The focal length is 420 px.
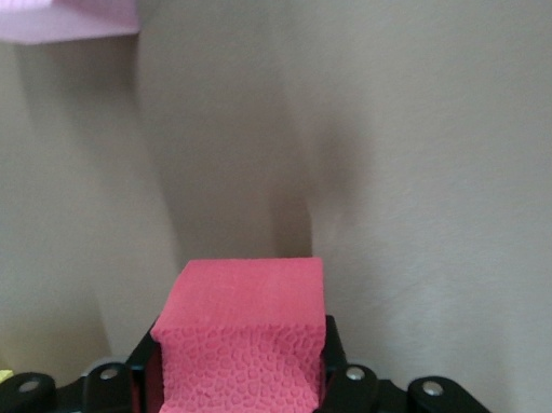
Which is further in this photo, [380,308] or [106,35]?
[380,308]

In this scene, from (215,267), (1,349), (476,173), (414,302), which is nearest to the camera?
(215,267)

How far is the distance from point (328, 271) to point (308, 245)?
0.056 feet

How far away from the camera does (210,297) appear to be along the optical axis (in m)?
0.142

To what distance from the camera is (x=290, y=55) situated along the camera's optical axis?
0.188 m

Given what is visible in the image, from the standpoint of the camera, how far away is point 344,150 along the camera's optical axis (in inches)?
7.70

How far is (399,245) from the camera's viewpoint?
0.204 metres

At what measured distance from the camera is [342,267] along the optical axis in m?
0.211

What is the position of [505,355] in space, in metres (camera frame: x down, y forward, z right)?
(0.075, 0.212, 0.115)

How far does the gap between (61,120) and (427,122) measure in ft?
0.589

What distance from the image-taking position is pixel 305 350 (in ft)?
0.408

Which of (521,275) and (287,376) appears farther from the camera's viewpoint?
(521,275)

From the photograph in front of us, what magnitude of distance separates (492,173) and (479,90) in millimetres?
38

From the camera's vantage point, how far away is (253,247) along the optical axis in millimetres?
214

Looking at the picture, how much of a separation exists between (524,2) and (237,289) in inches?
6.48

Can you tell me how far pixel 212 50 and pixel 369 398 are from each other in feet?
0.524

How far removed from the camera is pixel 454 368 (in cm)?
21.7

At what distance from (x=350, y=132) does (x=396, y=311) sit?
0.093m

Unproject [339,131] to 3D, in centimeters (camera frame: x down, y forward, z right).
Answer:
(-3.5, 19.4, 2.9)

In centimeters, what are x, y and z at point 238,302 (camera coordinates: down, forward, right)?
(3.1, 13.8, -1.2)

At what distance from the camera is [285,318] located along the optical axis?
128 mm

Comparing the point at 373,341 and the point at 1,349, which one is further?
the point at 1,349

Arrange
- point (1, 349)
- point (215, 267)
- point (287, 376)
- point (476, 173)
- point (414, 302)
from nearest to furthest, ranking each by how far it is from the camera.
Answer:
1. point (287, 376)
2. point (215, 267)
3. point (476, 173)
4. point (414, 302)
5. point (1, 349)
